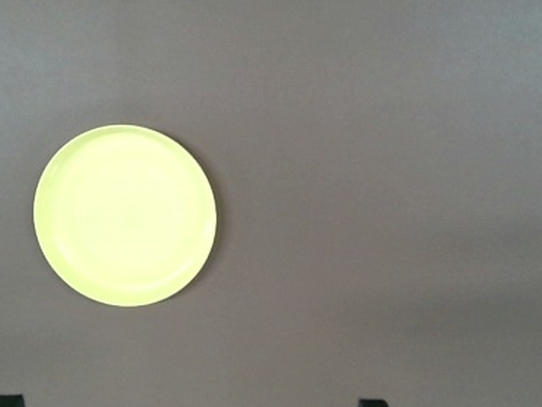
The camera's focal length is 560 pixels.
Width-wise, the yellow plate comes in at 7 inches.
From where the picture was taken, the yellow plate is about 23 inches away.
